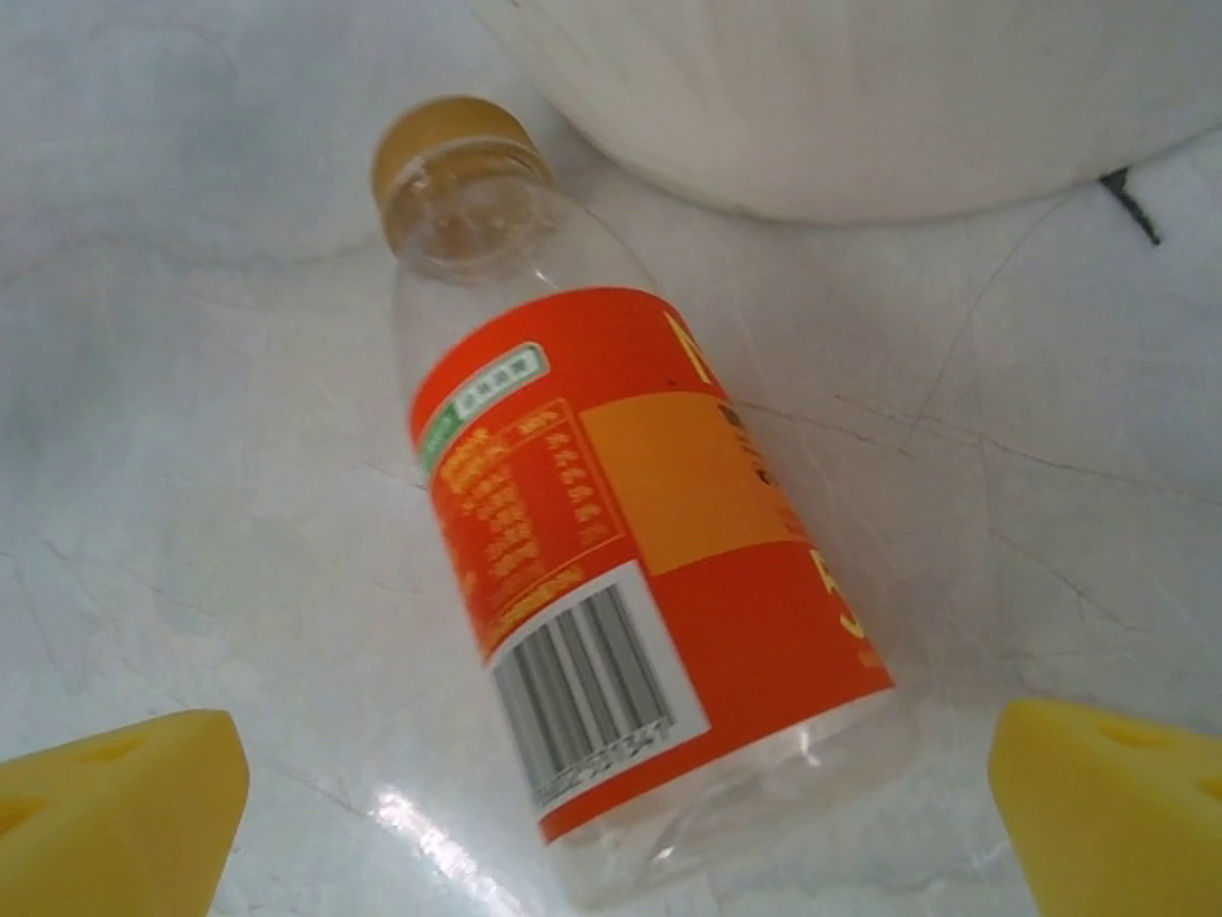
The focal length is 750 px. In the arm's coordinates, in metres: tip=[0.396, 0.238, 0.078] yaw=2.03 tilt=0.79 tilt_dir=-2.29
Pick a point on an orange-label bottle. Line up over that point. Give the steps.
Orange-label bottle: pixel (663, 621)
Where the gripper would land: (619, 742)
Error right in the picture ≈ 0.006 m
Error up in the picture ≈ 0.015 m
Picture right, in the arm's axes = (cos(yaw), sin(yaw)) = (cos(2.03), sin(2.03)) = (-0.443, 0.896)
Picture up, in the arm's axes = (-sin(yaw), cos(yaw)) = (-0.896, -0.443)
Move = error right × picture right + error up × picture up = 0.006 × (-0.443, 0.896) + 0.015 × (-0.896, -0.443) = (-0.016, -0.001) m
Target = tip + move = (0.396, 0.238) + (-0.016, -0.001) = (0.380, 0.237) m
Distance to move = √((-0.016)² + (-0.001)²) = 0.016 m
Already lined up (within 0.02 m)? 0.016 < 0.02, so yes
